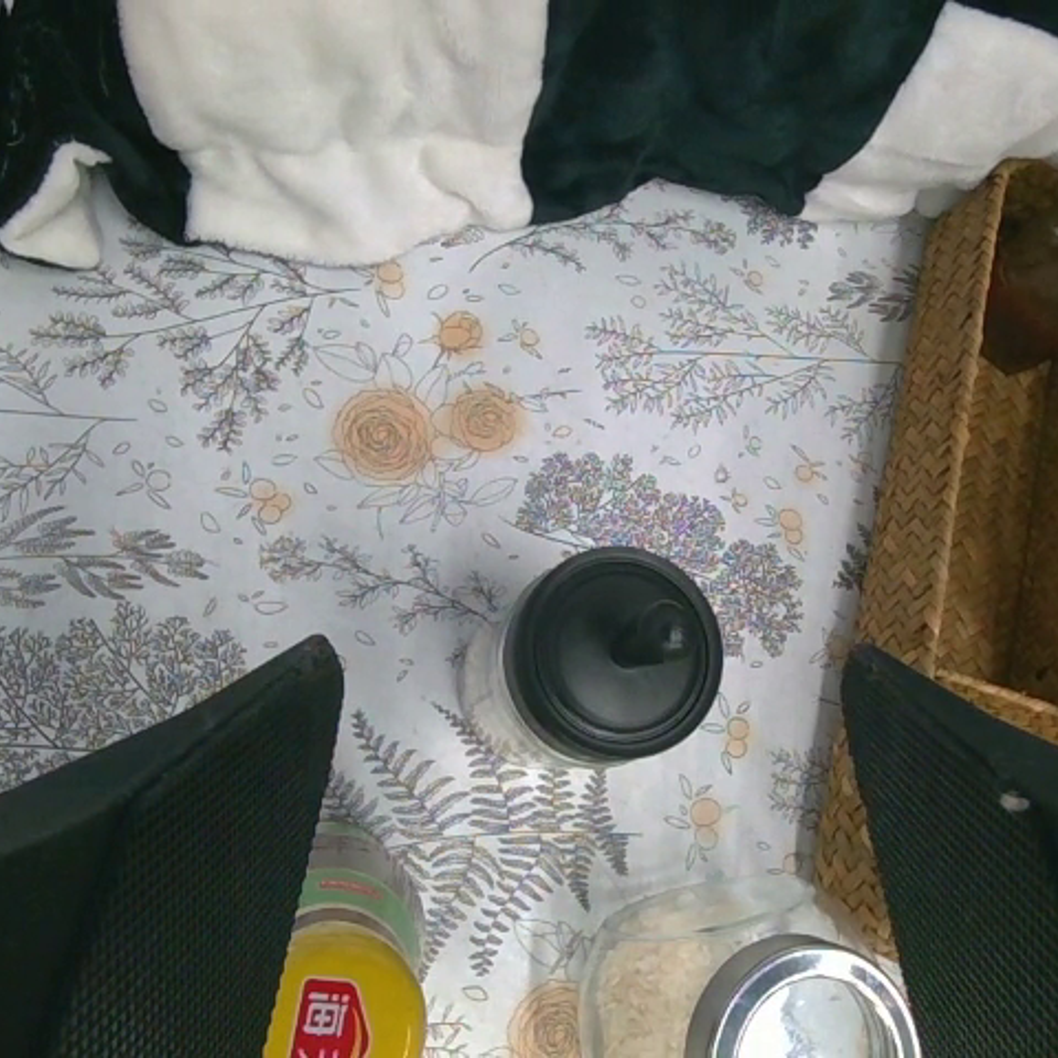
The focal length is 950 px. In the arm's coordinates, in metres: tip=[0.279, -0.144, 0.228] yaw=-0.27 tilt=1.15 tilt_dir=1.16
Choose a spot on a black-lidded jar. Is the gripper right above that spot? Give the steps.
Black-lidded jar: at (594, 666)
Going straight down, the gripper lands at: (428, 736)
Error right in the image ≈ 0.033 m
Error up in the image ≈ 0.013 m
Image right, in the arm's axes = (cos(yaw), sin(yaw)) = (cos(-0.27), sin(-0.27)) = (0.964, -0.267)
Image up, in the arm's axes = (-sin(yaw), cos(yaw)) = (0.267, 0.964)
Move = error right × image right + error up × image up = 0.033 × (0.964, -0.267) + 0.013 × (0.267, 0.964) = (0.035, 0.004) m
Target = tip + move = (0.279, -0.144) + (0.035, 0.004) = (0.314, -0.140) m
Length of the move = √(0.035² + 0.004²) = 0.035 m
Lined up (within 0.02 m)? 0.035 ≥ 0.02, so no
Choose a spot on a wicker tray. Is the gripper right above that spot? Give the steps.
Wicker tray: at (990, 583)
Going straight down, the gripper lands at: (428, 736)
Error right in the image ≈ 0.258 m
Error up in the image ≈ 0.073 m
Image right, in the arm's axes = (cos(yaw), sin(yaw)) = (cos(-0.27), sin(-0.27)) = (0.964, -0.267)
Image up, in the arm's axes = (-sin(yaw), cos(yaw)) = (0.267, 0.964)
Move = error right × image right + error up × image up = 0.258 × (0.964, -0.267) + 0.073 × (0.267, 0.964) = (0.268, 0.001) m
Target = tip + move = (0.279, -0.144) + (0.268, 0.001) = (0.547, -0.143) m
Length of the move = √(0.268² + 0.001²) = 0.268 m
Lined up (within 0.02 m)? 0.268 ≥ 0.02, so no
